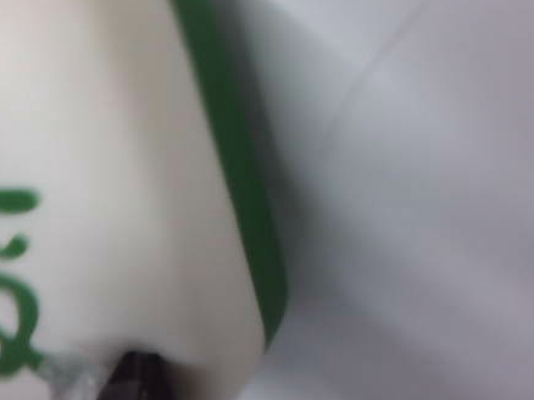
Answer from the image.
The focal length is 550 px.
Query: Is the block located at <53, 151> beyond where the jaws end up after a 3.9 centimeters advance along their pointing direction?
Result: no
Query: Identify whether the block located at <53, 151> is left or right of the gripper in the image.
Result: left
